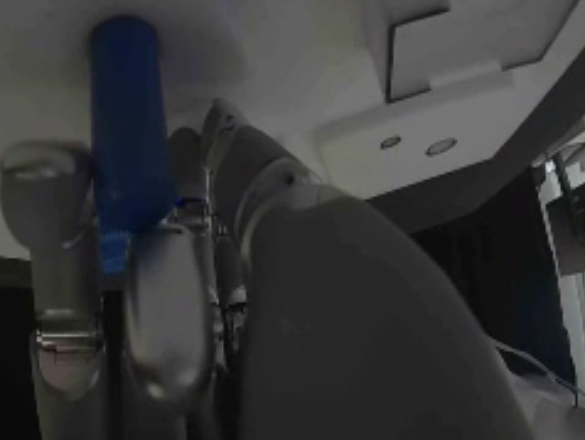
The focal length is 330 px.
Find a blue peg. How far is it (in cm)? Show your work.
Pixel: (124, 121)
Endpoints: (120, 15), (138, 233)
Span in the image = sqrt((138 - 120)^2 + (233 - 15)^2) = 219 px
Physical span: about 4.0 cm
Depth = focal length * physical span / span in the image = 330 * 4.0 / 219 = 6.0 cm
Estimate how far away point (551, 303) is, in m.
1.163
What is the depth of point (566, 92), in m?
0.184
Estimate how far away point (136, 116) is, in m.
0.060
